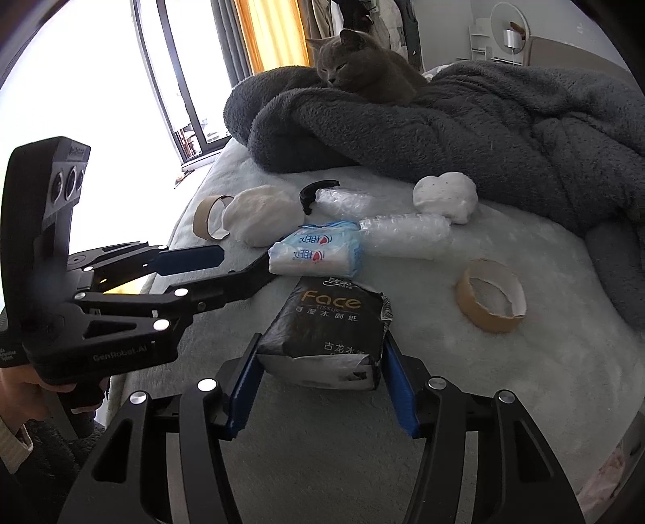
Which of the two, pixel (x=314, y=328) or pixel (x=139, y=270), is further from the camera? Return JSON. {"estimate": "pixel (x=139, y=270)"}
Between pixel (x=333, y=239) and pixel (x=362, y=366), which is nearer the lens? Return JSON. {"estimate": "pixel (x=362, y=366)"}
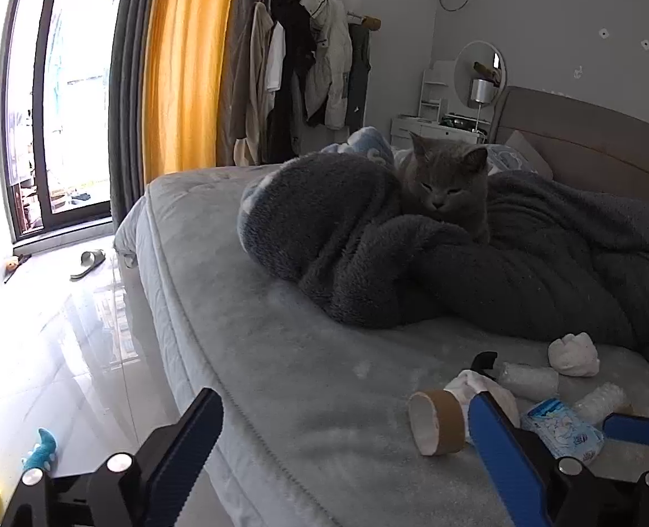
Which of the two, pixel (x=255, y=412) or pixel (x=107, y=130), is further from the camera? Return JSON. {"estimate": "pixel (x=107, y=130)"}
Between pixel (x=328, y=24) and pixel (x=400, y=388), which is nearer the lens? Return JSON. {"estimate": "pixel (x=400, y=388)"}
